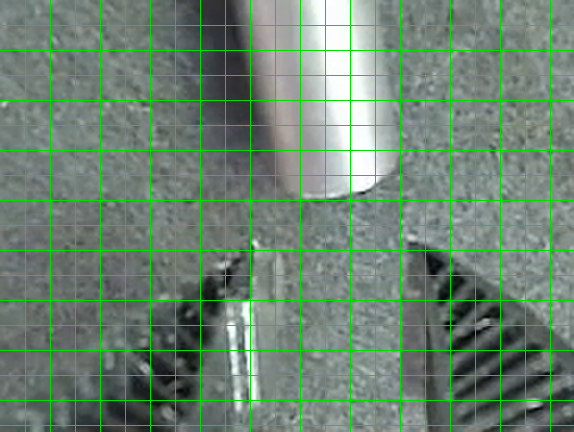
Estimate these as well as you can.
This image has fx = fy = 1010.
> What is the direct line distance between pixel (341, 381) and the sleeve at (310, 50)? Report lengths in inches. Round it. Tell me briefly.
The distance is about 3 inches.
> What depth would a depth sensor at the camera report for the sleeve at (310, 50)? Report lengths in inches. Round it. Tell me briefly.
That's 5 inches.
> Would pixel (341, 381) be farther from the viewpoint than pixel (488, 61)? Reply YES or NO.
YES
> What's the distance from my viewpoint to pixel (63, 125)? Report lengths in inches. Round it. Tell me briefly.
6 inches, roughly.
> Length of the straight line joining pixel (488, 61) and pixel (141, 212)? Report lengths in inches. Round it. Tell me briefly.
It's about 2 inches.
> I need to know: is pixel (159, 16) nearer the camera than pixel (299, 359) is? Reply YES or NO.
YES
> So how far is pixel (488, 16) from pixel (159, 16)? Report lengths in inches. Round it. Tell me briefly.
Estimated: 2 inches.
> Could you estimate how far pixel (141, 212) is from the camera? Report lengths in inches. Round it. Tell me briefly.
Looks like 6 inches.
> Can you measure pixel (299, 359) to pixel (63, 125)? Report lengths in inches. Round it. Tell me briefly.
That's roughly 2 inches.
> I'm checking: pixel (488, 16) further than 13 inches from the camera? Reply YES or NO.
NO
